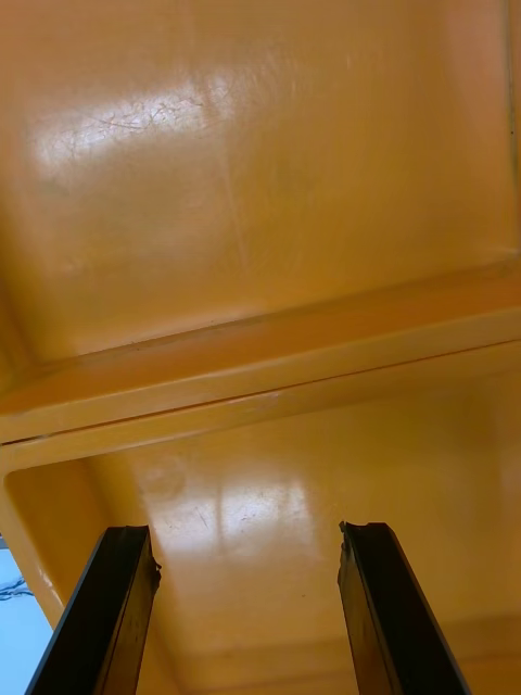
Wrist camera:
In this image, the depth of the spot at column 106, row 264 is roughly 25.3 centimetres.
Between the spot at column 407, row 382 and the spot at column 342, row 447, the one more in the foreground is the spot at column 407, row 382.
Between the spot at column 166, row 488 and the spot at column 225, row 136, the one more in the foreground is the spot at column 225, row 136.
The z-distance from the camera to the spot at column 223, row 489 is 29.4 centimetres.
